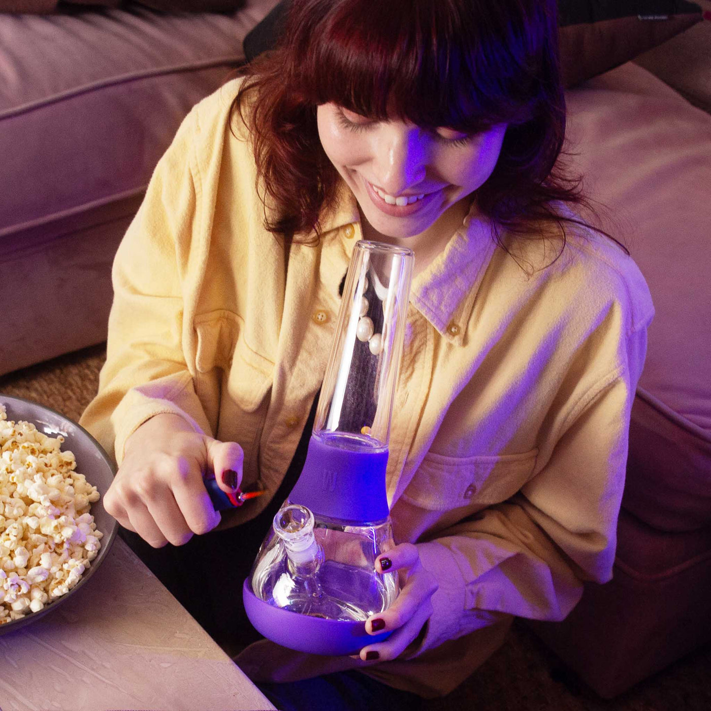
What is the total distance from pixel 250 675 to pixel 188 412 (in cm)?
30

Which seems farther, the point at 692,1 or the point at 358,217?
the point at 692,1

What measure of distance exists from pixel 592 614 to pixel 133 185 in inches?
42.4

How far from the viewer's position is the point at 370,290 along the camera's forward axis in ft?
1.99

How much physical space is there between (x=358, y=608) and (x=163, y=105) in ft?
3.51

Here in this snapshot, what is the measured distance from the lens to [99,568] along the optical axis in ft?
2.17

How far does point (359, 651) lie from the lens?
0.61 m

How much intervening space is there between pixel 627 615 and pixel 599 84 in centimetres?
108

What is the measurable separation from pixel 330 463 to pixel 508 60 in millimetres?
336

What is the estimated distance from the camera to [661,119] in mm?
1430

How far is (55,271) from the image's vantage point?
1388mm

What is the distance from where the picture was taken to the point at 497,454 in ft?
2.70

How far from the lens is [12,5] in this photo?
4.53 feet

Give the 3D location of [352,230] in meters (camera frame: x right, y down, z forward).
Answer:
(0.00, -0.13, 0.79)

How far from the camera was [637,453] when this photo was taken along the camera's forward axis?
0.93 m

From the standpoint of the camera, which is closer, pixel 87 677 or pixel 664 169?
pixel 87 677

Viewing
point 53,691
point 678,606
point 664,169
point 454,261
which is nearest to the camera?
point 53,691

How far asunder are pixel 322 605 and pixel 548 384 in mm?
336

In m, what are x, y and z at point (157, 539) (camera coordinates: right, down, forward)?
(-0.18, 0.17, 0.66)

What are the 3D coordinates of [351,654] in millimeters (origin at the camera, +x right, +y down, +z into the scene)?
(-3, 253, 620)

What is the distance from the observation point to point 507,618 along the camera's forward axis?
880 millimetres

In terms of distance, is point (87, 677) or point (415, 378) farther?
point (415, 378)

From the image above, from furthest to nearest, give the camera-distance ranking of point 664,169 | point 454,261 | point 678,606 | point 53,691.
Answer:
point 664,169 > point 678,606 > point 454,261 > point 53,691
